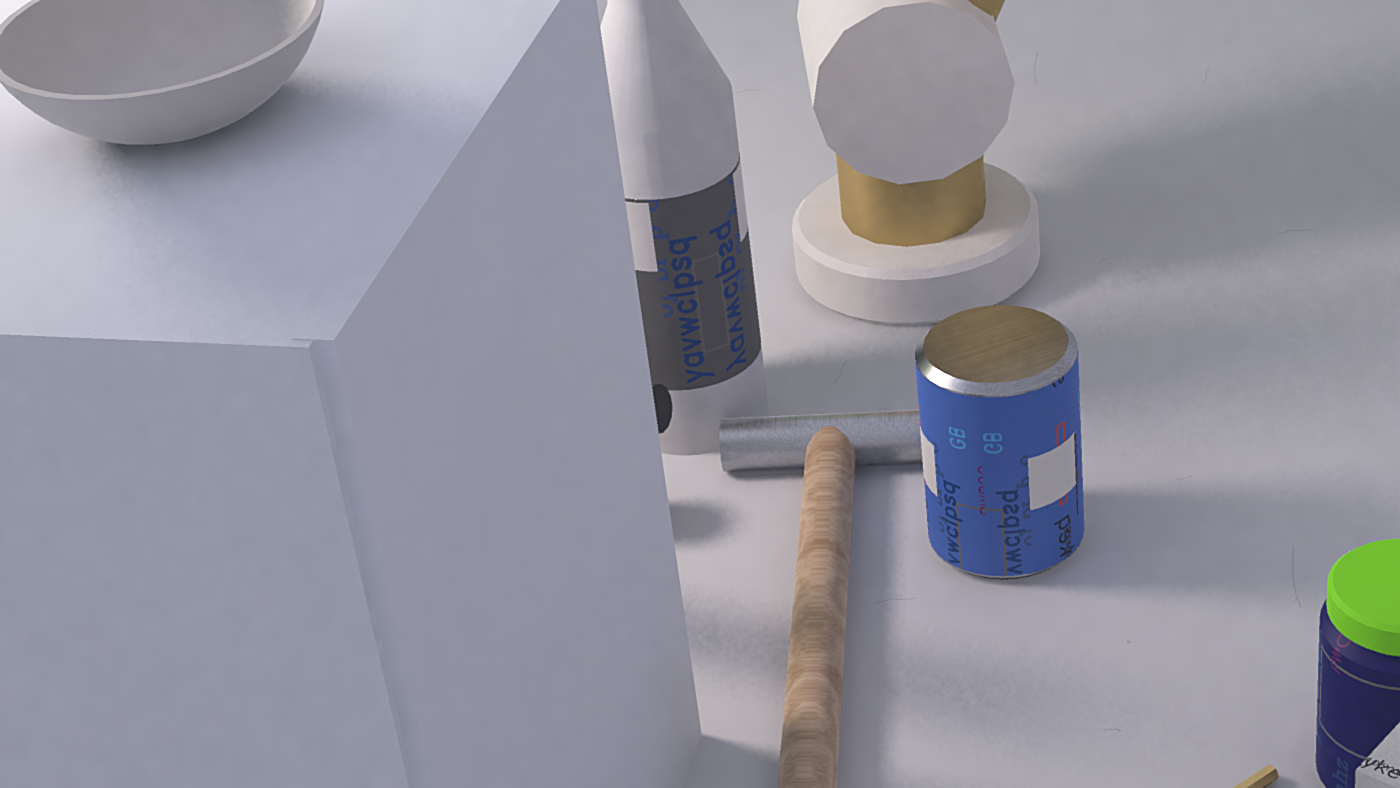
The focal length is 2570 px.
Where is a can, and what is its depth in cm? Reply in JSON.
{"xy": [1001, 440], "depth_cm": 115.3}
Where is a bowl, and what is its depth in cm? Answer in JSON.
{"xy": [152, 60], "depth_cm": 88.5}
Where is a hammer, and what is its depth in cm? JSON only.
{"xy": [818, 559], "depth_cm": 118.8}
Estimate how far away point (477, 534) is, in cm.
84.4
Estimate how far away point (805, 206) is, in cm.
144.9
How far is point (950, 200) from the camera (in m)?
1.389
